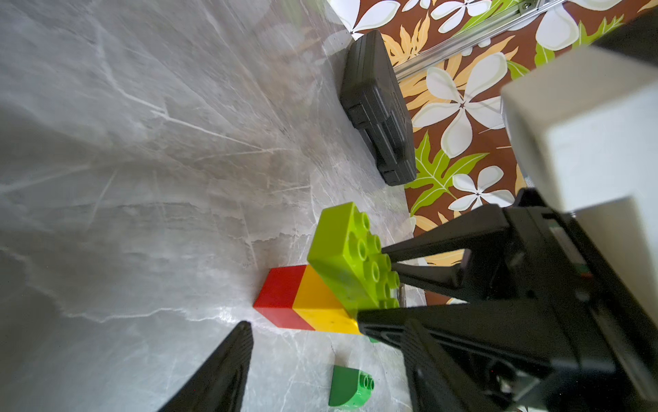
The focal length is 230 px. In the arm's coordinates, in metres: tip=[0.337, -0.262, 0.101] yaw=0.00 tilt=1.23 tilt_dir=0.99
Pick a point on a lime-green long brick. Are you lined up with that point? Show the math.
Lime-green long brick: pixel (348, 259)
Where the gripper would land if lowered straight down: (205, 330)
Error right in the image ≈ -0.003 m
Error up in the image ≈ 0.026 m
Image right, in the arm's axes = (cos(yaw), sin(yaw)) = (cos(0.00), sin(0.00)) = (1.000, 0.000)
Image up, in the arm's axes = (-sin(yaw), cos(yaw)) = (0.000, 1.000)
Move = error right × image right + error up × image up = -0.003 × (1.000, 0.000) + 0.026 × (0.000, 1.000) = (-0.003, 0.026) m
Target = tip + move = (0.337, -0.262) + (-0.003, 0.026) = (0.334, -0.236) m
Distance to move = √((-0.003)² + 0.026²) = 0.026 m
Lined up (within 0.02 m)? 0.026 ≥ 0.02, so no
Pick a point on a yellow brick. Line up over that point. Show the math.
Yellow brick: pixel (316, 305)
Where the gripper would land if lowered straight down: (205, 330)
Error right in the image ≈ 0.030 m
Error up in the image ≈ 0.012 m
Image right, in the arm's axes = (cos(yaw), sin(yaw)) = (cos(0.00), sin(0.00)) = (1.000, 0.000)
Image up, in the arm's axes = (-sin(yaw), cos(yaw)) = (0.000, 1.000)
Move = error right × image right + error up × image up = 0.030 × (1.000, 0.000) + 0.012 × (0.000, 1.000) = (0.030, 0.012) m
Target = tip + move = (0.337, -0.262) + (0.030, 0.012) = (0.367, -0.250) m
Distance to move = √(0.030² + 0.012²) = 0.032 m
Lined up before moving (within 0.02 m)? 0.032 ≥ 0.02, so no
